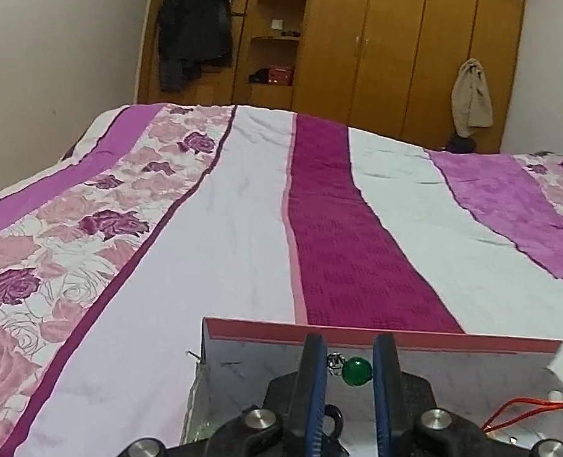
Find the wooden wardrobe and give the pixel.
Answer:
[403, 21]

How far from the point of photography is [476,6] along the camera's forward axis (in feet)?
6.88

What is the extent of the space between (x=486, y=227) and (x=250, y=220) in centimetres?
51.9

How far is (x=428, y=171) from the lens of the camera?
1.06m

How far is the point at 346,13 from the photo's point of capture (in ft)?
7.24

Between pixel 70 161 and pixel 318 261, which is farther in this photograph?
pixel 70 161

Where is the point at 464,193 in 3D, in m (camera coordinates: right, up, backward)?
(0.499, 0.102, -0.957)

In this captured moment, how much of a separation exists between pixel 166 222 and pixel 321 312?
302mm

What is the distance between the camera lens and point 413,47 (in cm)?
225.3

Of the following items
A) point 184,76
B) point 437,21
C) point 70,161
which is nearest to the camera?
point 70,161

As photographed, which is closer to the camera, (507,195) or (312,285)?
(312,285)

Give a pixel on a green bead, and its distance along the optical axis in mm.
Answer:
(356, 370), 113 mm

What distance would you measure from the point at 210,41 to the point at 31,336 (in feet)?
9.39

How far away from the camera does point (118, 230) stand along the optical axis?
0.51 metres

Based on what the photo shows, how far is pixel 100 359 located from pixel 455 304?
0.39 meters

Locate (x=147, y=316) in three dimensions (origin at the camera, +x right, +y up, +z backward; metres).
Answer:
(-0.130, -0.081, -0.341)

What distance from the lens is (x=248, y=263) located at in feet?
1.55

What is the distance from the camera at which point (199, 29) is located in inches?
103.53

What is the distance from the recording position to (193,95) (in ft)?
9.56

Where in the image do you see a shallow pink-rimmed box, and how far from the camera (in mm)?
(415, 347), 227 mm
